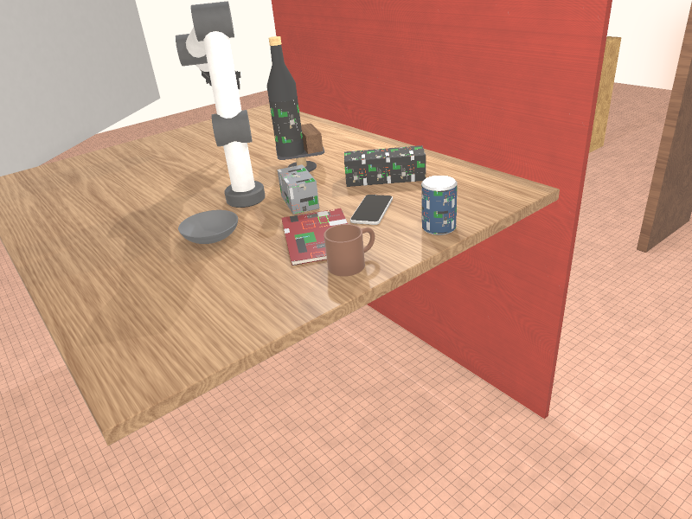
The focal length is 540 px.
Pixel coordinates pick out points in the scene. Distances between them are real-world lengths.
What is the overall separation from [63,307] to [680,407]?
182.6 cm

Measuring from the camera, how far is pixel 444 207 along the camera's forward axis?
1121 mm

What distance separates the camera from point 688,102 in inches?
88.22

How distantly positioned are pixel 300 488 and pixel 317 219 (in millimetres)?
864

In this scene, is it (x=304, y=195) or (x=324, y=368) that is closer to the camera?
(x=304, y=195)

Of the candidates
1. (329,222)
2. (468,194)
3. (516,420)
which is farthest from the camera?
(516,420)

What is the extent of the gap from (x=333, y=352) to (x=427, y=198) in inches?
45.16

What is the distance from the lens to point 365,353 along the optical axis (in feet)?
6.941

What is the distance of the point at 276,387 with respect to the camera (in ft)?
6.537

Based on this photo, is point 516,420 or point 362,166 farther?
point 516,420

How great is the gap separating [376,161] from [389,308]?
3.237ft

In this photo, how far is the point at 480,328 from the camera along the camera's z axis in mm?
1846

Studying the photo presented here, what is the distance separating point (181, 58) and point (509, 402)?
1474 mm

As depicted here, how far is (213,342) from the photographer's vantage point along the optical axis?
2.985ft

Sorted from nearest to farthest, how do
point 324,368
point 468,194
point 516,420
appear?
point 468,194 < point 516,420 < point 324,368

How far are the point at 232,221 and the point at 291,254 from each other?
22.1cm

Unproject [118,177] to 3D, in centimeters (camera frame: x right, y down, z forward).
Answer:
(-68.3, -24.6, 162.5)

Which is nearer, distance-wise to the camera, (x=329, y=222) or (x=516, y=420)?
(x=329, y=222)

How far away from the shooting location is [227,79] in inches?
49.32

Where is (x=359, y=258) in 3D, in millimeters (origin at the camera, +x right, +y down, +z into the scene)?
(26, -3, 1044)

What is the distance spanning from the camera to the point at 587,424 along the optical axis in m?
1.734

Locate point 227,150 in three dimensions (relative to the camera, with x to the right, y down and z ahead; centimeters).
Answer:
(-28.6, -26.5, 131.0)

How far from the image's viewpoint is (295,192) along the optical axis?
128.1 centimetres
